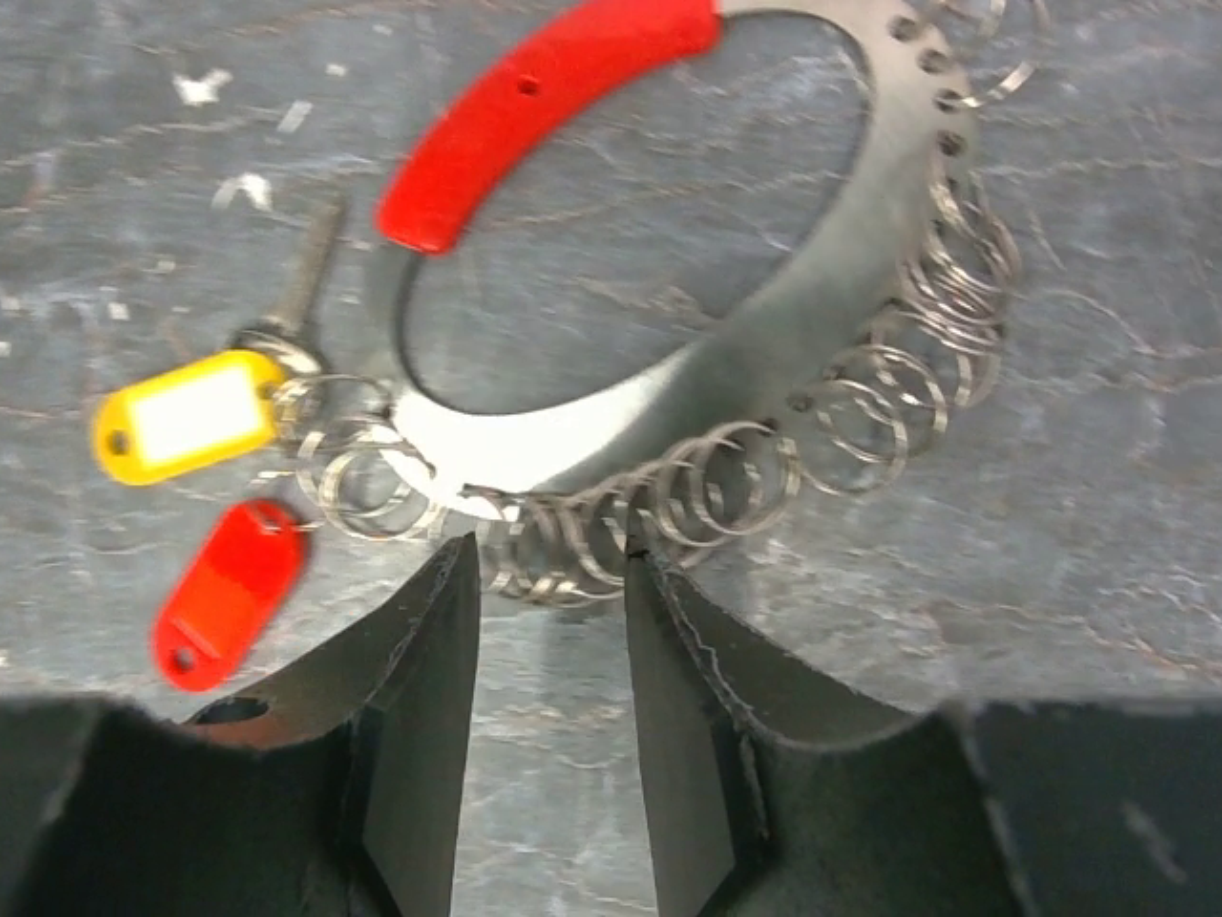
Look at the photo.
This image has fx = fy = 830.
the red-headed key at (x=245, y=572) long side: 49 millimetres.
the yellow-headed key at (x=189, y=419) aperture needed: 21 millimetres.
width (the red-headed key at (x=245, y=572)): 21 millimetres.
